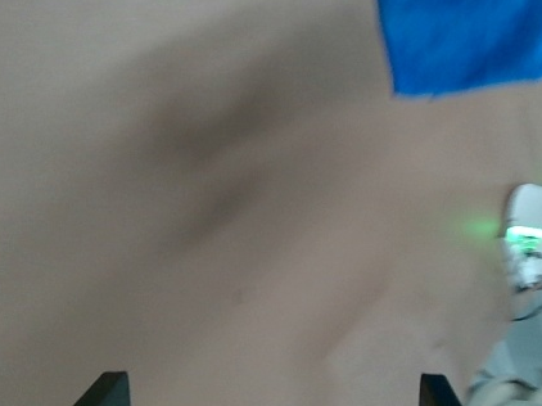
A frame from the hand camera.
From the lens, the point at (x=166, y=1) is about 57.2 cm away.
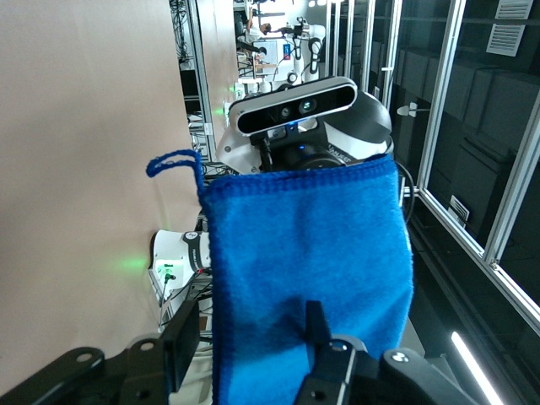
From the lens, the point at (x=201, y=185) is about 17.0 cm away.
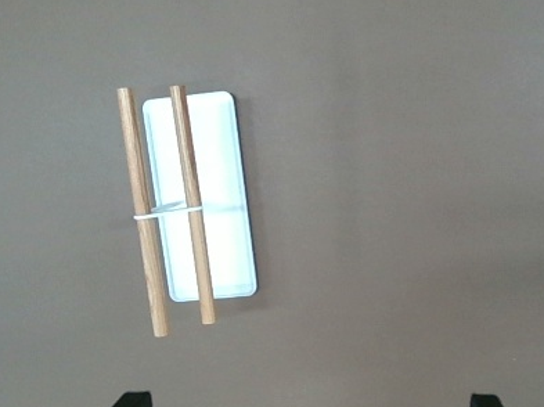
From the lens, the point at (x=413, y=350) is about 62.8 cm away.
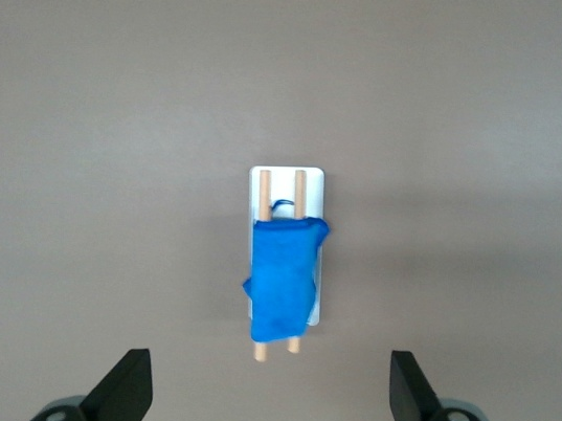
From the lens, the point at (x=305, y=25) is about 59.1 cm away.
